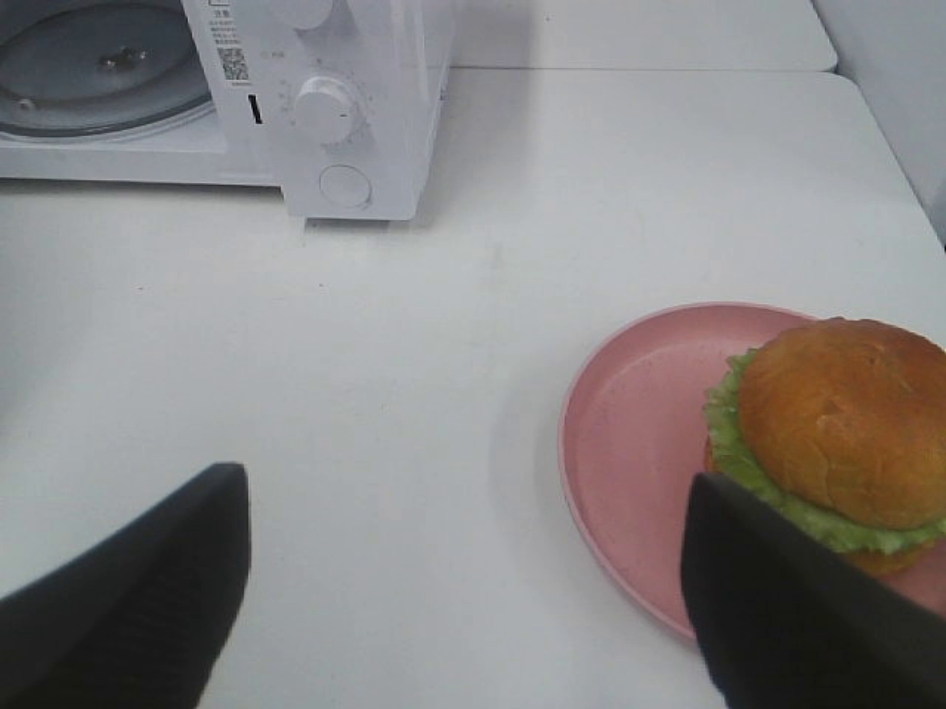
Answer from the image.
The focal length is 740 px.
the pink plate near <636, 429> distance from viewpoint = 40 cm
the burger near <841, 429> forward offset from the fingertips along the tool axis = 13 cm
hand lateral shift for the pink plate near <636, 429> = right by 9 cm
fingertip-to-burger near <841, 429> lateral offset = right by 13 cm
